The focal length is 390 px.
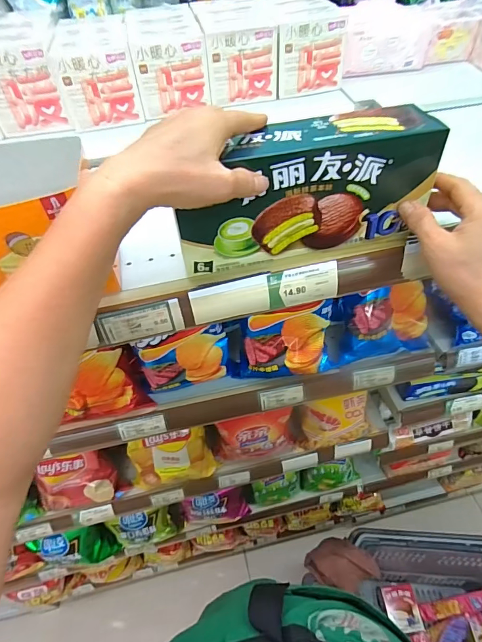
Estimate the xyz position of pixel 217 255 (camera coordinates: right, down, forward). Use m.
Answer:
(-0.021, -0.061, 0.357)

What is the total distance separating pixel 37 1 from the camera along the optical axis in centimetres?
138.3

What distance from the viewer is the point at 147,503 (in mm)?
725

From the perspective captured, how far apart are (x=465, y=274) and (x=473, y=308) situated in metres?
0.028

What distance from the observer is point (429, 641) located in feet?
3.477

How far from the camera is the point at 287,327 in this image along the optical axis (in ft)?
1.526

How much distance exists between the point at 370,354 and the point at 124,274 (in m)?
0.329

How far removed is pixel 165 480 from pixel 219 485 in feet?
0.369

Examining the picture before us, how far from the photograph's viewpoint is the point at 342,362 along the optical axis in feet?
1.686

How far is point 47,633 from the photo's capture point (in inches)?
52.99

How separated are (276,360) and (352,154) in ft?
0.834

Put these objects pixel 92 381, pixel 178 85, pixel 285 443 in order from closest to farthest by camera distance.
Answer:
1. pixel 92 381
2. pixel 178 85
3. pixel 285 443

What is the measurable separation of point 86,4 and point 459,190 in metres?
1.705

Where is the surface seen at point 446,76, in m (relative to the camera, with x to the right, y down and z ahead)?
(0.370, -0.439, 0.698)

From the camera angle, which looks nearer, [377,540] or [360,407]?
[360,407]

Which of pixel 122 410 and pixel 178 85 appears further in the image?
pixel 178 85

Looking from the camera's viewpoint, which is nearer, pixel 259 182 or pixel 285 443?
pixel 259 182

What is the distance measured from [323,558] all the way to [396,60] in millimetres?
1030

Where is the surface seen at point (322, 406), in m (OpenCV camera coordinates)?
(0.140, 0.147, 0.672)

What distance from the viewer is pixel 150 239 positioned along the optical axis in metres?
0.419

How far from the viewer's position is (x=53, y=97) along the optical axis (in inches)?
23.05

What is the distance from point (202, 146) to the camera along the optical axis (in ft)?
0.848

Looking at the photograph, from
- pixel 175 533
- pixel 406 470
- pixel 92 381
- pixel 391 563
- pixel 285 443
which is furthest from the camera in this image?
pixel 391 563
